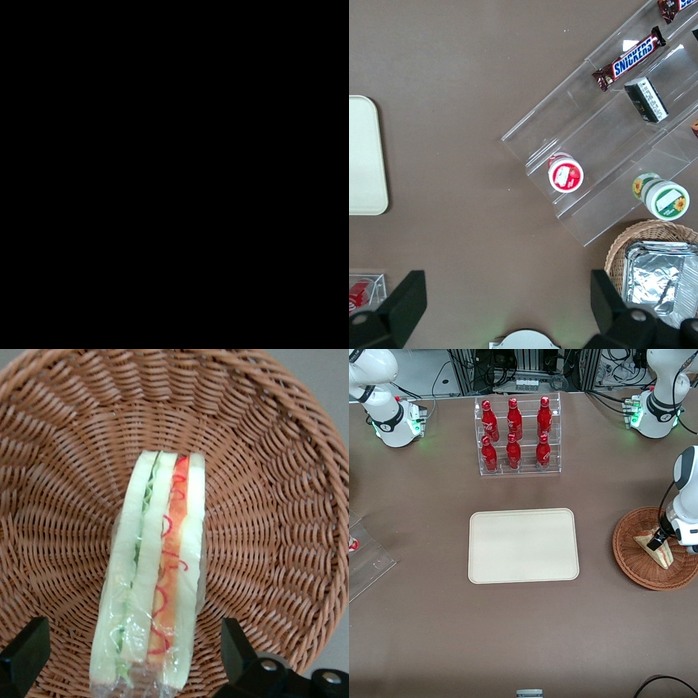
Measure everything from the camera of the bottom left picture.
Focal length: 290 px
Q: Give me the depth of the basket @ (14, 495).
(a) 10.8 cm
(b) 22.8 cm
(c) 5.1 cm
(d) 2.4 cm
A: b
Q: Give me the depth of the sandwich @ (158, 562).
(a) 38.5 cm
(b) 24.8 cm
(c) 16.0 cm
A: c
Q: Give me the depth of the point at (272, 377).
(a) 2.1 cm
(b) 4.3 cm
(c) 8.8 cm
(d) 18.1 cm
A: d
